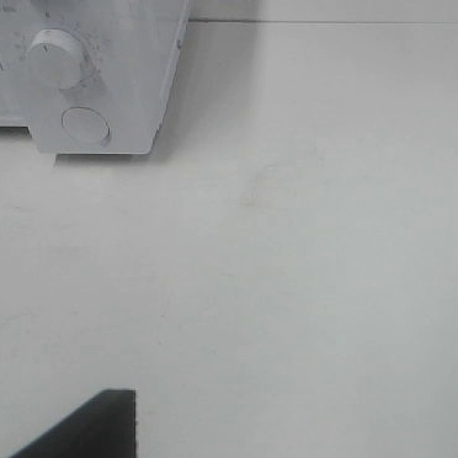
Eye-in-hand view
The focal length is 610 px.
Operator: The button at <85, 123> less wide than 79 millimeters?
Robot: yep
